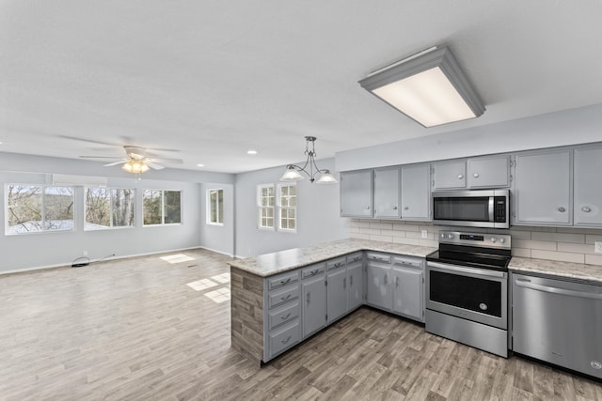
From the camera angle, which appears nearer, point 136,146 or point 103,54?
point 103,54

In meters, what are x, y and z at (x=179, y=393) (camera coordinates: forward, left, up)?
(2.14, 1.02, -1.61)

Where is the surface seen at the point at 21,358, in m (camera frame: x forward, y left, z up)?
(2.62, 2.87, -1.62)

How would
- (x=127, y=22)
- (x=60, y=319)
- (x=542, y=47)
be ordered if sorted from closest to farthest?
(x=127, y=22), (x=542, y=47), (x=60, y=319)

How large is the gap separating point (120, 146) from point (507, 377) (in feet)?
18.1

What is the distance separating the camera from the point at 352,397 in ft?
6.85

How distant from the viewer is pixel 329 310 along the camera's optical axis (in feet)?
10.4

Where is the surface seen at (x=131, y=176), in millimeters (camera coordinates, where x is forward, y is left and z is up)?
(5754, 3813, 549)

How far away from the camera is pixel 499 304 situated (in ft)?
8.66

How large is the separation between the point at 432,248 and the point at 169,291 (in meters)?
4.45

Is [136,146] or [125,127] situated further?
[136,146]

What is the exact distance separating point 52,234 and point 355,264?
24.2 ft

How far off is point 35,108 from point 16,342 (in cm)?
265

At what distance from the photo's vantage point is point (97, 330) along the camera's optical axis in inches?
127

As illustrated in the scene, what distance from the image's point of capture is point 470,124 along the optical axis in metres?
2.97

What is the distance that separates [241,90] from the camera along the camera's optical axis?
2035 millimetres

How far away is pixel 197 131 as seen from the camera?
3.20 meters

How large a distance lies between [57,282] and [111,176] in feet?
7.71

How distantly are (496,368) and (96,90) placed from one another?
14.0ft

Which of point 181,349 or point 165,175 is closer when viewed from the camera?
point 181,349

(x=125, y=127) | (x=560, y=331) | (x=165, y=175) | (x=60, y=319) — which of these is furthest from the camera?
(x=165, y=175)

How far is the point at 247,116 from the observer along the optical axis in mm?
2643

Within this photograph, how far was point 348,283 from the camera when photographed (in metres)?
3.46
